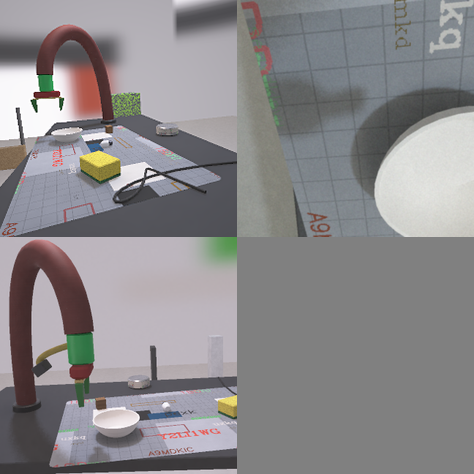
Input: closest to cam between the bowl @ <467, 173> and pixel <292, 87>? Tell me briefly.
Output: Pixel <292, 87> is nearer.
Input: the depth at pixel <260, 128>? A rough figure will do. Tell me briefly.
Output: 133 cm or so.
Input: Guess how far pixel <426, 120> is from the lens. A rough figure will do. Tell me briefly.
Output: It's about 18 cm away.
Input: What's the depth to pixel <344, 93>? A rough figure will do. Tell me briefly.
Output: About 20 cm.
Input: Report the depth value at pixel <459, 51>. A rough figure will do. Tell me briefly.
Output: Maybe 19 cm.
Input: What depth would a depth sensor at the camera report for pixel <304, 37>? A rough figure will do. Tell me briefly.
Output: Around 18 cm.
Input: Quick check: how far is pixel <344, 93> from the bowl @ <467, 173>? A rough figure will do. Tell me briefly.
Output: approx 11 cm
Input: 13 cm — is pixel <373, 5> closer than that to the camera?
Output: No.
